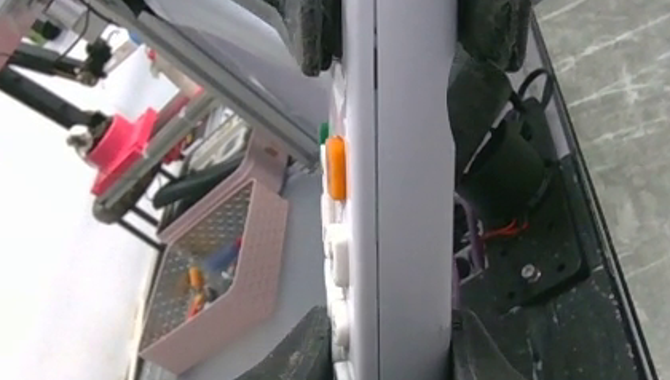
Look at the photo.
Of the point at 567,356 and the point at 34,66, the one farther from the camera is the point at 34,66.
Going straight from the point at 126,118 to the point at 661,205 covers 1.32 m.
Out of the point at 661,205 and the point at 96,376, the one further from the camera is the point at 96,376.
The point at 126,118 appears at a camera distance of 1.56 m.
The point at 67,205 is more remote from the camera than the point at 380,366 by 3.06 m.
